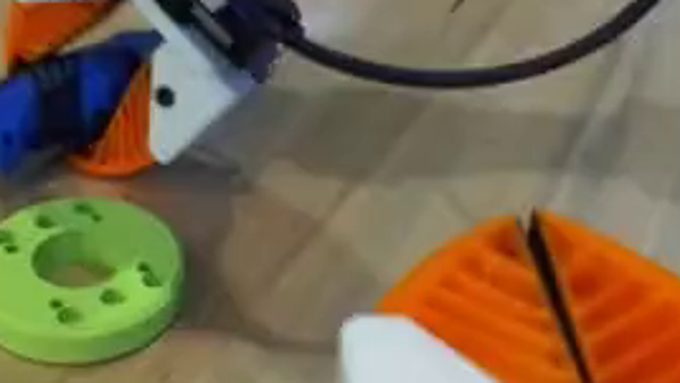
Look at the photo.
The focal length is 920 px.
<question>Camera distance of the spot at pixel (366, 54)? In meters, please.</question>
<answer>0.597 m</answer>
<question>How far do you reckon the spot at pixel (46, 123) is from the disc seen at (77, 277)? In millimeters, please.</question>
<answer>82 mm</answer>
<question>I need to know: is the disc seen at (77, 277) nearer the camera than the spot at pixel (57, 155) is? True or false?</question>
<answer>true</answer>
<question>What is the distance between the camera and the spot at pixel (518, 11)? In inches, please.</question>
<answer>26.6 in</answer>
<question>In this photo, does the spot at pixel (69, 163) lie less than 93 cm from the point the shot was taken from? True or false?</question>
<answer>true</answer>
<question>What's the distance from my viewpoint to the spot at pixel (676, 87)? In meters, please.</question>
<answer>0.606 m</answer>
